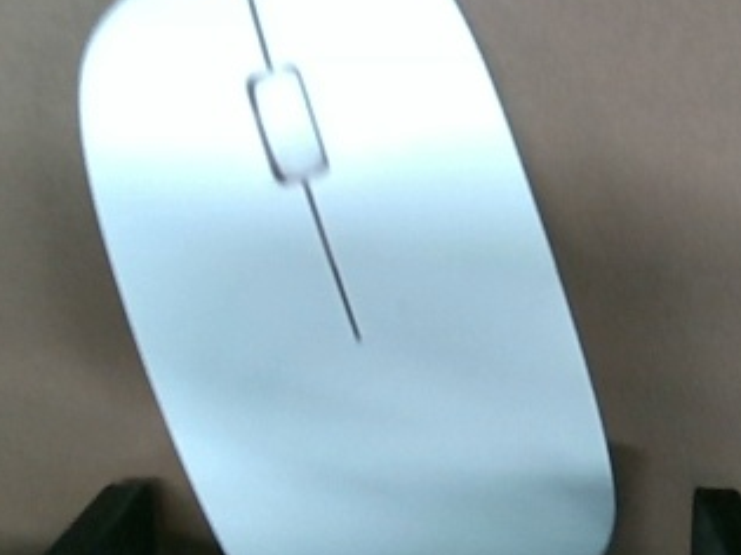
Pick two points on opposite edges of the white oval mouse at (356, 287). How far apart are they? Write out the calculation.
Physical size ~ 6.4 cm
Opposite edges: (144, 358), (542, 226)
Size in pixels = sqrt((542 - 144)**2 + (358 - 226)**2) = 419 px
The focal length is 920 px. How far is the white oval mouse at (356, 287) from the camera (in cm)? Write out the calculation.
Distance = focal length * physical size / size in pixels = 920 * 6.4 / 419 = 14.1 cm
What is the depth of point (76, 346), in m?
0.144
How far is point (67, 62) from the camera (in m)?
0.140
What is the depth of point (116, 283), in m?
0.144
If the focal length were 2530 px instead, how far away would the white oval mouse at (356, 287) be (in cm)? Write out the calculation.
Distance = focal length * physical size / size in pixels = 2530 * 6.4 / 419 = 38.6 cm
